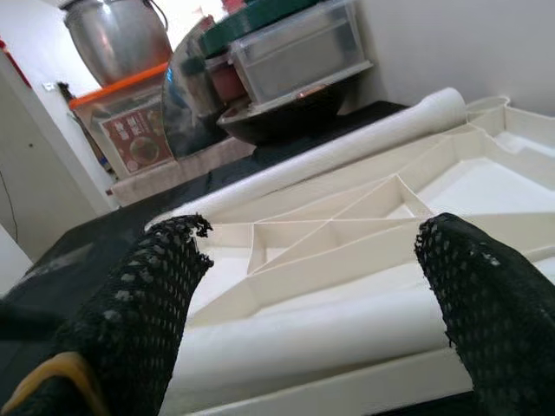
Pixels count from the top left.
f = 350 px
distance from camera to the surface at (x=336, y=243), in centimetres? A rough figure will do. 33 cm
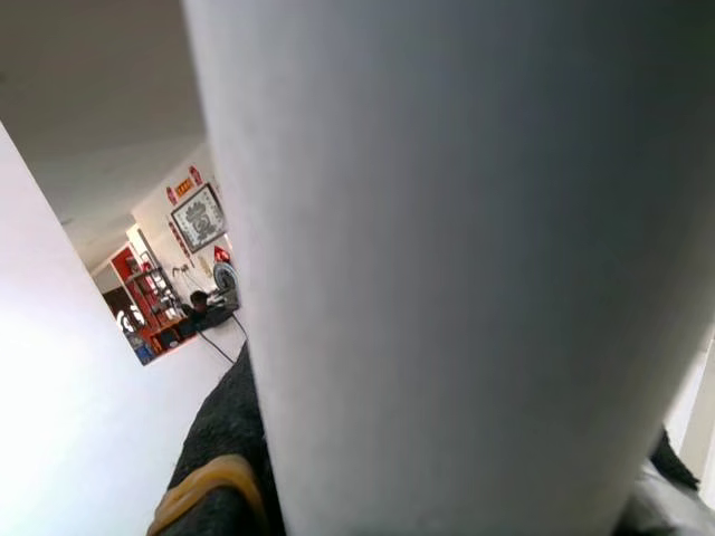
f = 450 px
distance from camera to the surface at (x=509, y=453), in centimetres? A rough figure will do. 6 cm
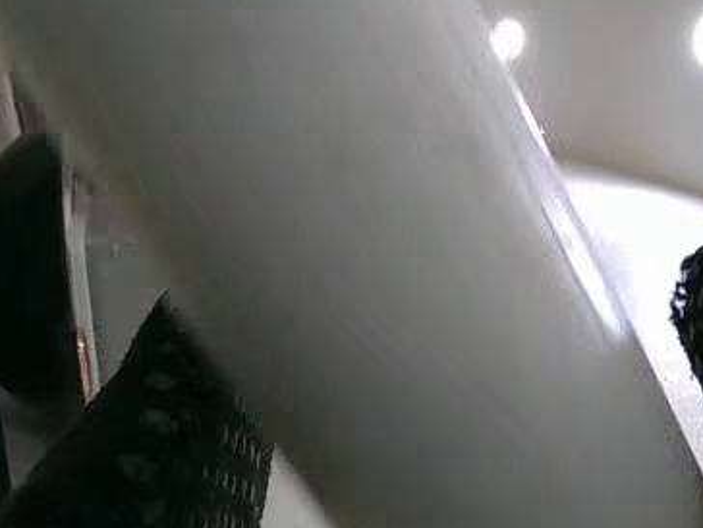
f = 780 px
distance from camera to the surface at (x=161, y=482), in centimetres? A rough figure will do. 6 cm
